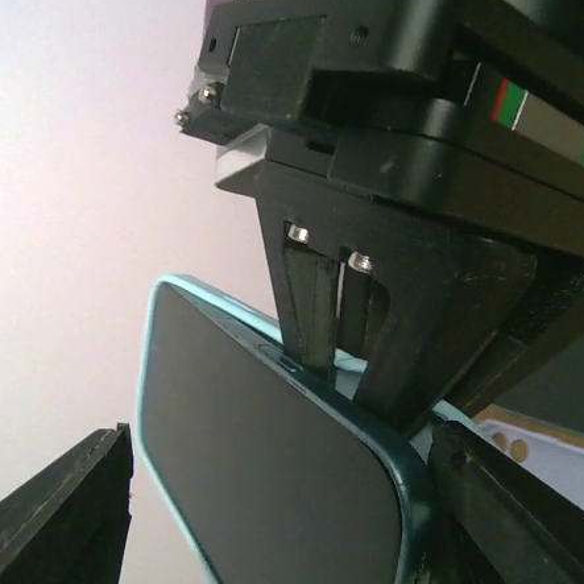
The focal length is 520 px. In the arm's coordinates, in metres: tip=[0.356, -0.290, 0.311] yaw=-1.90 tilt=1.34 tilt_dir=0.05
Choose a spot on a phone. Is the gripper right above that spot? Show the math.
Phone: at (293, 488)
Where the gripper would land: (276, 458)
Gap right in the image ≈ -0.015 m (as if seen from straight overhead; perspective puts the point's pixel right of the landing spot)
Gap up in the image ≈ 0.001 m
Image right, in the arm's axes = (cos(yaw), sin(yaw)) = (cos(-1.90), sin(-1.90)) = (-0.323, -0.946)
Image up, in the arm's axes = (-sin(yaw), cos(yaw)) = (0.946, -0.323)
Move = gap right * image right + gap up * image up = -0.015 * (-0.323, -0.946) + 0.001 * (0.946, -0.323) = (0.006, 0.014) m
Goal = tip + move = (0.356, -0.290) + (0.006, 0.014) = (0.362, -0.276) m
Distance to move = sqrt(0.006^2 + 0.014^2) = 0.015 m
Lined up (within 0.02 m)? 0.015 < 0.02, so yes
